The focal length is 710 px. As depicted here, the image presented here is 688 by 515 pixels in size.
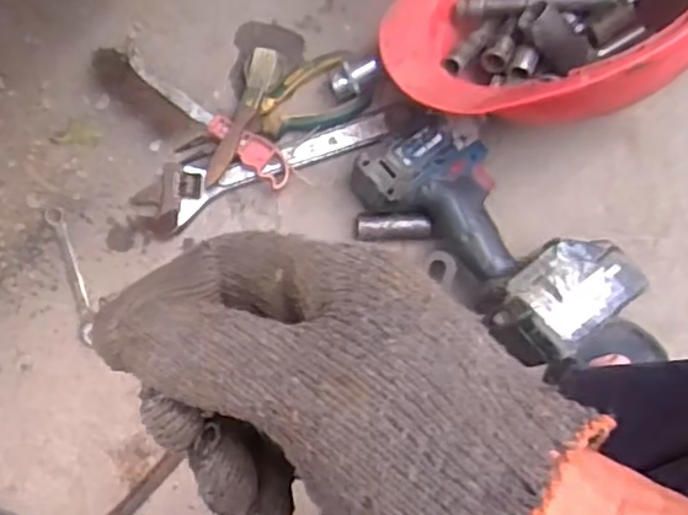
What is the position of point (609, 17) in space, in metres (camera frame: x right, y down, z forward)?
(0.221, -0.205, 0.687)

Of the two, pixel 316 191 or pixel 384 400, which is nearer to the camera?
pixel 384 400

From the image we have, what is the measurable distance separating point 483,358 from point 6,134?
25.89 inches

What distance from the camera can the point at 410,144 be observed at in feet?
2.157

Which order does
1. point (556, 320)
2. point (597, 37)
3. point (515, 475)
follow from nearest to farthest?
1. point (515, 475)
2. point (556, 320)
3. point (597, 37)

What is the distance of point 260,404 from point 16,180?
2.009ft

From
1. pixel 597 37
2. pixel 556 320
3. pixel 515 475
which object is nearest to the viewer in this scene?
pixel 515 475

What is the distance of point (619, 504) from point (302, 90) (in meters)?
0.587

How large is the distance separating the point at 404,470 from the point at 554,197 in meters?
0.609

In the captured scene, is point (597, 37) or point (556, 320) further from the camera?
point (597, 37)

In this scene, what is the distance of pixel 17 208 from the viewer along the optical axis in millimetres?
684

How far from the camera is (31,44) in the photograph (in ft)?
2.314

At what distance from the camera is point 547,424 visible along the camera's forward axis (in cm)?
17.7

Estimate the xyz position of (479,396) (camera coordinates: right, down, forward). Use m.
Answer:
(0.031, 0.033, 0.176)

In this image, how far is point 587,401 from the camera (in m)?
0.564

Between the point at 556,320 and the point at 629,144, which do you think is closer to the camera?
the point at 556,320

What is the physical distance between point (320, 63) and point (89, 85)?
0.236 meters

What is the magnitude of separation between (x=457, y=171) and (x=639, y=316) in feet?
0.748

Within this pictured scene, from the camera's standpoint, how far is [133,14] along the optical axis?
71.7cm

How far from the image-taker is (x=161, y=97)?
68.6 centimetres

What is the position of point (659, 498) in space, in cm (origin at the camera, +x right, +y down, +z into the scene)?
(7.4, 5.9, 18.6)

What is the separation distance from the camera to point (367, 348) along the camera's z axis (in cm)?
17.7

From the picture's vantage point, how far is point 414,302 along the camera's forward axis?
19.0 centimetres
